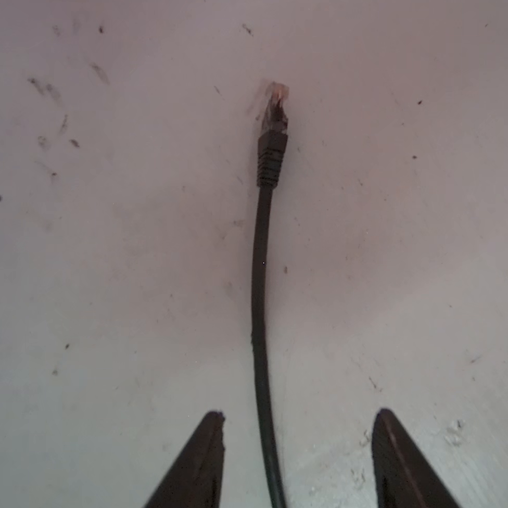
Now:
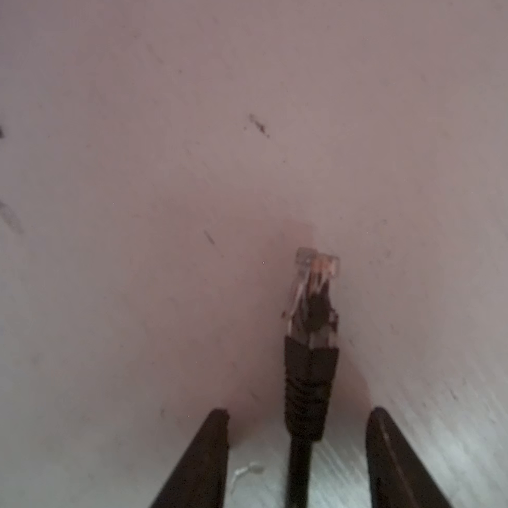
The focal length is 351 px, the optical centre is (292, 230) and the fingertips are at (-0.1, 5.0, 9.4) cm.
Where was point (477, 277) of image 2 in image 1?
[373, 114]
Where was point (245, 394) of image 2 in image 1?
[234, 179]
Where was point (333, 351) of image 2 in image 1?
[284, 136]
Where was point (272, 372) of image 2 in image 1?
[250, 162]
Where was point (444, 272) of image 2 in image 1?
[354, 111]
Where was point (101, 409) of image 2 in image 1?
[146, 185]
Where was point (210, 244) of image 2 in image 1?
[217, 93]
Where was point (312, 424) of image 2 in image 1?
[271, 173]
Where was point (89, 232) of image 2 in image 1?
[148, 84]
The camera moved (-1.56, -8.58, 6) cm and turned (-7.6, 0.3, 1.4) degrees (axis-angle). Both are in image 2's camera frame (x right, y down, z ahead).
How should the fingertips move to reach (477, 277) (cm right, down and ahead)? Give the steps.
Same point in image 1: (373, 114)
Lens distortion: small
With the camera's turn undone = (373, 114) rotated by (7.6, -0.3, -1.4) degrees = (372, 58)
Disparity in y = 58 - 277 = -219 px
Pixels from centre = 58 - 230 = -172 px
Depth = (focal length * move down - pixels from centre * move ahead) / disparity = (351 * (-8.58) - (-172) * 6) / (-219) = (-3011.58 - (-1032)) / (-219) = -1979.58 / (-219) = 9.0 cm
Right of the camera = (x - centre x) * depth / focal length = (477 - 292) * 9.0 / 351 = 4.7 cm
Down from the camera = (y - centre y) * depth / focal length = (277 - 230) * 9.0 / 351 = 1.2 cm
Offset = (right, down, depth) - fingertips = (4.7, 1.2, 9.0) - (-0.1, 5.0, 9.4) = (4.8, -3.8, -0.4) cm
Between the fingers? no
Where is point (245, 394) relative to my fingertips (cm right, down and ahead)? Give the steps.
Same point in image 1: (234, 179)
Lens distortion: small
With the camera's turn undone = (234, 179) rotated by (7.6, -0.3, -1.4) degrees = (229, 132)
Disparity in y = 132 - 394 = -262 px
Pixels from centre = 132 - 230 = -98 px
Depth = (focal length * move down - pixels from centre * move ahead) / disparity = (351 * (-8.58) - (-98) * 6) / (-262) = (-3011.58 - (-588)) / (-262) = -2423.58 / (-262) = 9.3 cm
Right of the camera ~ -1.2 cm
Down from the camera ~ 4.1 cm
Offset = (right, down, depth) - fingertips = (-1.2, 4.1, 9.3) - (-0.1, 5.0, 9.4) = (-1.1, -0.9, -0.1) cm
Between the fingers? yes
